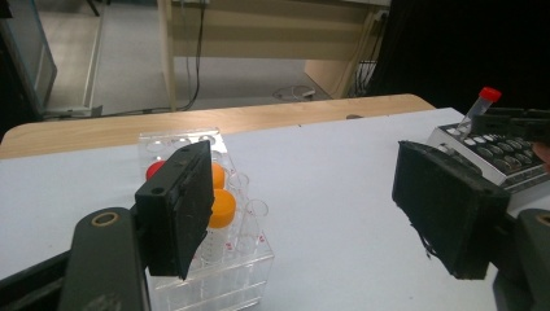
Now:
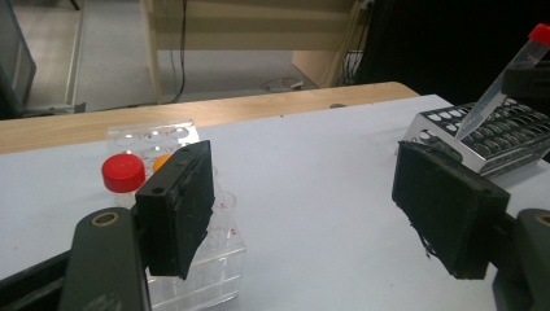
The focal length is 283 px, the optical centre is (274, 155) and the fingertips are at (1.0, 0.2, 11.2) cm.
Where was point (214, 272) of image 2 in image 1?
[240, 278]
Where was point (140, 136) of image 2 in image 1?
[169, 143]
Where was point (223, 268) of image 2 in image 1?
[249, 275]
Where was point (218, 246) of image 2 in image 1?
[247, 253]
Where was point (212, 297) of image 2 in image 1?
[235, 302]
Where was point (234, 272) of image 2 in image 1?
[259, 279]
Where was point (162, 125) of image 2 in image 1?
[189, 132]
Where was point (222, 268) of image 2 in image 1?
[248, 275]
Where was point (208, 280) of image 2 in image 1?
[233, 285]
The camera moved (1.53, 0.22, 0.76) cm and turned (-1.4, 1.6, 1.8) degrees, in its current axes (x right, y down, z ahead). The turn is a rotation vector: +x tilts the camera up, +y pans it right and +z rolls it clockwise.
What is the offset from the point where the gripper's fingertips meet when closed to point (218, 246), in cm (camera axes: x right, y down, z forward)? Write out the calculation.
Match in image 1: (247, 253)
Lens distortion: small
Without the rotation = (247, 253) rotated by (1.4, -1.6, -1.8) degrees = (242, 247)
Disparity in x = 242 − 218 = 24 px
Pixels from centre = 242 − 274 = -32 px
Depth = (focal length × move right − pixels from centre × move ahead) / disparity = (283 × 1.53 − (-32) × 0.76) / 24 = (432.99 − (-24.32)) / 24 = 457.31 / 24 = 19.1 cm
Right of the camera = (x − centre x) × depth / focal length = (218 − 274) × 19.1 / 283 = -3.8 cm
Down from the camera = (y − centre y) × depth / focal length = (246 − 155) × 19.1 / 283 = 6.1 cm
From the fingertips = (right, down, depth) − fingertips = (-3.8, 6.1, 19.1) − (1.0, 0.2, 11.2) = (-4.8, 5.9, 7.9) cm
Between the fingers? no
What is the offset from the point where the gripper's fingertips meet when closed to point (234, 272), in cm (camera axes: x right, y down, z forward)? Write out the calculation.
Match in image 1: (259, 279)
Lens distortion: small
Without the rotation = (259, 279) rotated by (1.4, -1.6, -1.8) degrees = (255, 272)
Disparity in x = 255 − 234 = 21 px
Pixels from centre = 255 − 274 = -19 px
Depth = (focal length × move right − pixels from centre × move ahead) / disparity = (283 × 1.53 − (-19) × 0.76) / 21 = (432.99 − (-14.44)) / 21 = 447.43 / 21 = 21.3 cm
Right of the camera = (x − centre x) × depth / focal length = (234 − 274) × 21.3 / 283 = -3.0 cm
Down from the camera = (y − centre y) × depth / focal length = (272 − 155) × 21.3 / 283 = 8.8 cm
From the fingertips = (right, down, depth) − fingertips = (-3.0, 8.8, 21.3) − (1.0, 0.2, 11.2) = (-4.0, 8.6, 10.1) cm
Between the fingers? no
